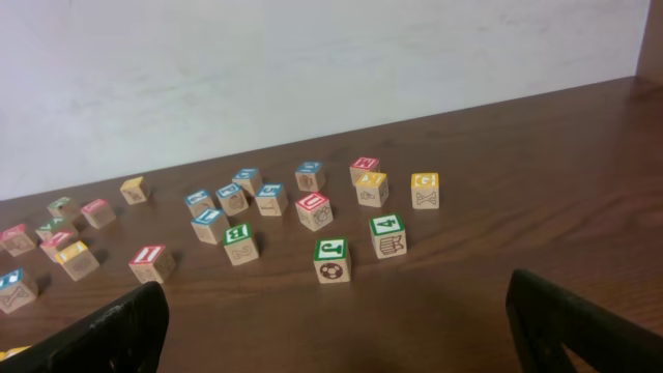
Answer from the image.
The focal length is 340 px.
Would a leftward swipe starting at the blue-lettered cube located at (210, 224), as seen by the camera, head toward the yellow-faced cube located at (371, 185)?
No.

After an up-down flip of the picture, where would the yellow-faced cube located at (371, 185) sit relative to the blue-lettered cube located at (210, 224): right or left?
Right.

